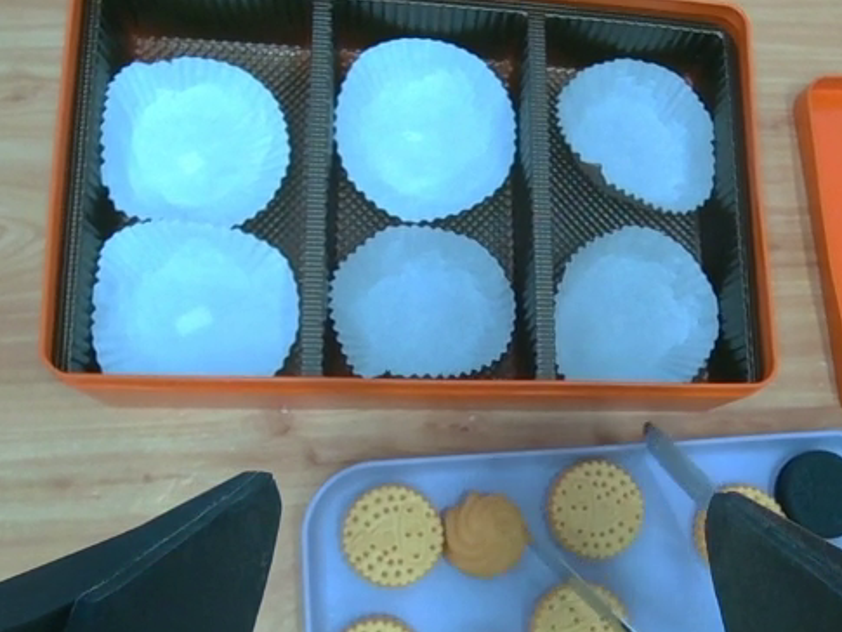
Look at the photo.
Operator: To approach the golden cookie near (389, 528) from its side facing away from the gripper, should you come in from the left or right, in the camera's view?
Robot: Left
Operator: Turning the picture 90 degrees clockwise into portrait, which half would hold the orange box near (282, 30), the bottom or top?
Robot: Top
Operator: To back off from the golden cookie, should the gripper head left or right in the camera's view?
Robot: Right
